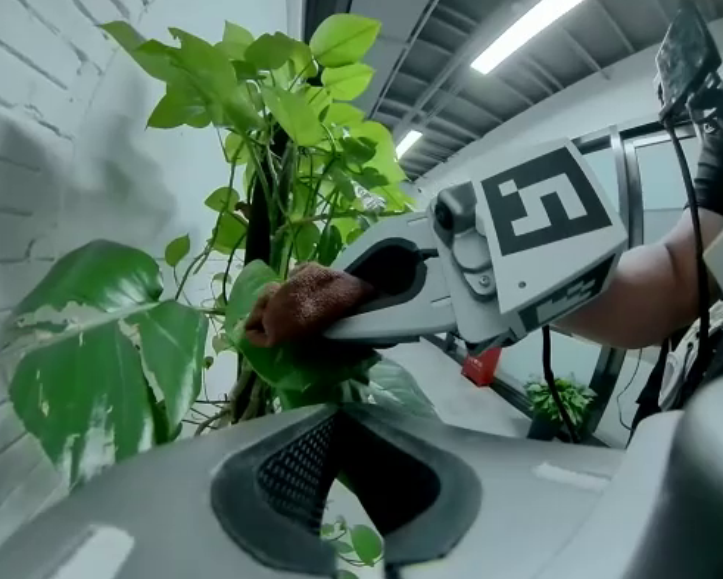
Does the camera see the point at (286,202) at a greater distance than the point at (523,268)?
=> Yes
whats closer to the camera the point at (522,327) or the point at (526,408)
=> point at (522,327)
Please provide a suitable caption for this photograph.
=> A gripper holds a brown cloth against the leaf of a potted plant indoors.
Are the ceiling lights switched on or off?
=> Switched on
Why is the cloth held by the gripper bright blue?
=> The cloth is not bright blue; it is reddish brown.
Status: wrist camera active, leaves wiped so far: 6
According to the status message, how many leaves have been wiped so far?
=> 6 leaves
